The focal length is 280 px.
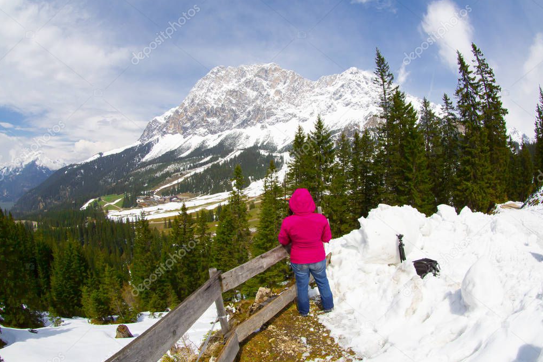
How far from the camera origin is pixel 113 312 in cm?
4216

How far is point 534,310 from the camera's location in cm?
345

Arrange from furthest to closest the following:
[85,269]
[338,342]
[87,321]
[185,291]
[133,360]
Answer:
[85,269]
[185,291]
[87,321]
[338,342]
[133,360]

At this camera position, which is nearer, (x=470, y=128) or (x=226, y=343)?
(x=226, y=343)

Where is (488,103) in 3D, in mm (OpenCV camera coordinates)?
(23461, -8345, 29804)

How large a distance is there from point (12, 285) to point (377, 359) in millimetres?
34915

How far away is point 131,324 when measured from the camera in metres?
28.1

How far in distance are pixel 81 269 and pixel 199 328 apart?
4389cm

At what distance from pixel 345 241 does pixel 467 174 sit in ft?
85.3

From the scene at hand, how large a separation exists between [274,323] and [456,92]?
33927 mm

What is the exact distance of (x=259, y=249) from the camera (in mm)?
28484

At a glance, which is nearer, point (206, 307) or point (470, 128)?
point (206, 307)

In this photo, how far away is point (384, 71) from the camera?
106 ft

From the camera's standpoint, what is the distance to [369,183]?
32567 mm

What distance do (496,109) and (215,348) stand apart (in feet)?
123

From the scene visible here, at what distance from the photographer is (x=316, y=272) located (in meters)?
6.03

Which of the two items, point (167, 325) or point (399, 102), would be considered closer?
point (167, 325)

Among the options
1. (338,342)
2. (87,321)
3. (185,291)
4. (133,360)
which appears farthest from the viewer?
(185,291)

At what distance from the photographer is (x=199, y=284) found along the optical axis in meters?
43.4

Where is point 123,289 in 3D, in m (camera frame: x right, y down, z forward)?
(-24.15, 17.76, 45.44)

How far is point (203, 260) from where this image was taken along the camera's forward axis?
151 ft

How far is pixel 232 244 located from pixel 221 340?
3101cm

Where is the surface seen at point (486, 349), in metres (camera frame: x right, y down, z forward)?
(2.64, 2.07, 3.39)
